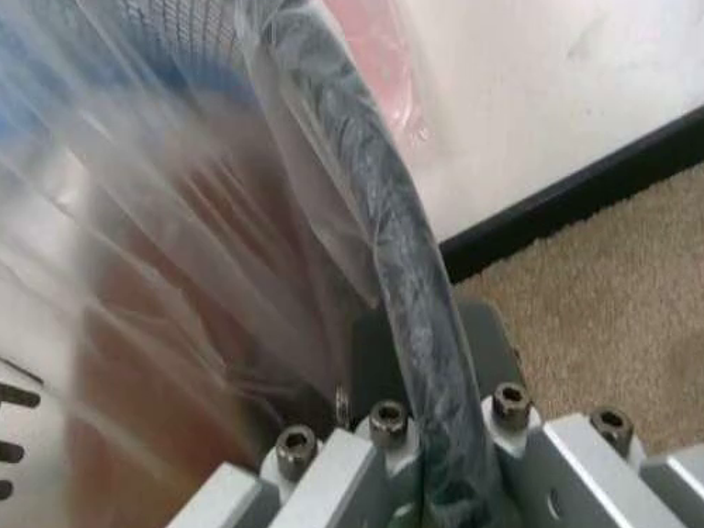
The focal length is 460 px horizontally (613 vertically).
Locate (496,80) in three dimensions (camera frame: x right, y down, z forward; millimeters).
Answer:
(120, -113, 381)

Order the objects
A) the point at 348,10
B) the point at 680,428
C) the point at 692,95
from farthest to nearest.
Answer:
the point at 692,95, the point at 680,428, the point at 348,10

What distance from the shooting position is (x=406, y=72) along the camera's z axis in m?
0.272

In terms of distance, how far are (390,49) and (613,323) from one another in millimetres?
301

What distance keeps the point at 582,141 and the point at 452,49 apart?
0.526 feet

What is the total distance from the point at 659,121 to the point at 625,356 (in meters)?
0.174

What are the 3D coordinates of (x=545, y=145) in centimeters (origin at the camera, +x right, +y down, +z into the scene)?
(18.1, -8.2, 42.5)

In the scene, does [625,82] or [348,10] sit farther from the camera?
[625,82]

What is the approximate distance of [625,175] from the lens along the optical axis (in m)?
0.450

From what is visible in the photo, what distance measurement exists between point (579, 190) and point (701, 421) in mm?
188

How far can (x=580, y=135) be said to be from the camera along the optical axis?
42.5 cm

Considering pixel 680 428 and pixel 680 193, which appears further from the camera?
pixel 680 193

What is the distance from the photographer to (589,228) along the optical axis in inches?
18.36

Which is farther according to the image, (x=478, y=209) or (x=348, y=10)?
(x=478, y=209)

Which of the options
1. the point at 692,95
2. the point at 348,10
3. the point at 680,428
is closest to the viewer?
the point at 348,10

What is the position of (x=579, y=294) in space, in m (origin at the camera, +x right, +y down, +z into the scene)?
(0.223, 0.023, 0.441)

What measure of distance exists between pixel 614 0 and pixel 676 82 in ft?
0.350

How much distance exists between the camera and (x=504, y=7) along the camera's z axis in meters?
0.349

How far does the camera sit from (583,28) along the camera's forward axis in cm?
36.8

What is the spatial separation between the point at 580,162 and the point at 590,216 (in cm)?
5.2

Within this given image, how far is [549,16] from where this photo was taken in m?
0.358

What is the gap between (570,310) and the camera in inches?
17.24

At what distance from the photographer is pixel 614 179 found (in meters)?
0.451
